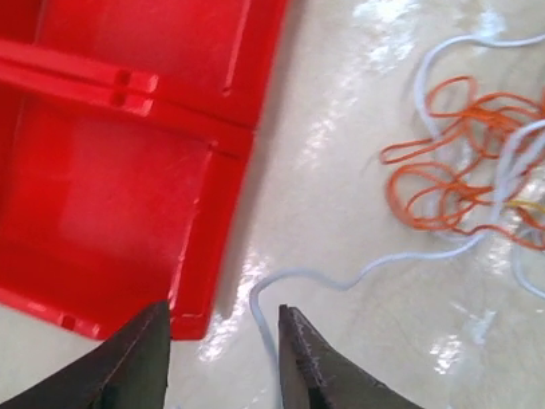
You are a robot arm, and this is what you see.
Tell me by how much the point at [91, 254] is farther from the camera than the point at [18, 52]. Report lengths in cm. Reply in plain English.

The depth of the point at [91, 254] exceeds that of the point at [18, 52] by 7.7 cm.

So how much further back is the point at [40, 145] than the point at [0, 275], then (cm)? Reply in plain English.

The depth of the point at [40, 145] exceeds that of the point at [0, 275] by 6.5 cm.

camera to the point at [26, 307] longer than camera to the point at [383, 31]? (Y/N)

N

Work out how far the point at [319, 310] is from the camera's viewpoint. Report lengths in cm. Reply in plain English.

The picture puts the point at [319, 310] at a depth of 30.6 cm.

